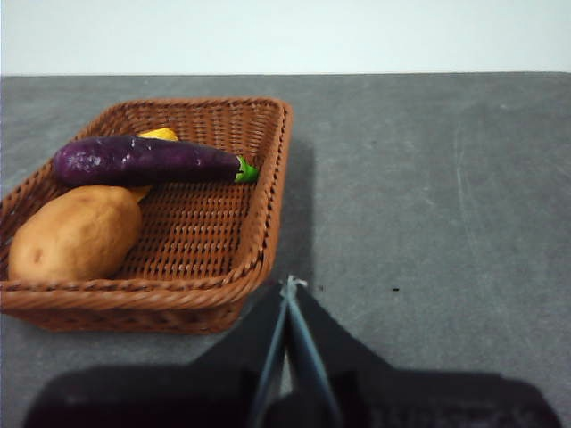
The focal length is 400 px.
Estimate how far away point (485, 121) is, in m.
0.515
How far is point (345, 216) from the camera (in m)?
0.357
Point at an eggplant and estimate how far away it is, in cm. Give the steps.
Pixel: (119, 160)
Edges: (53, 160), (245, 160)
Apparent span = 245 - 53 = 192 px
Physical span ≈ 15.2 cm
Distance from the camera = focal length × physical span / apparent span = 400 × 15.2 / 192 = 31.7 cm
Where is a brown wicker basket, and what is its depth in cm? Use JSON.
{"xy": [202, 253], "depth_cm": 30.8}
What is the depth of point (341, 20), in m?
0.644
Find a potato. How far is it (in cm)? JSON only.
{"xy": [80, 236], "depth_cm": 24.7}
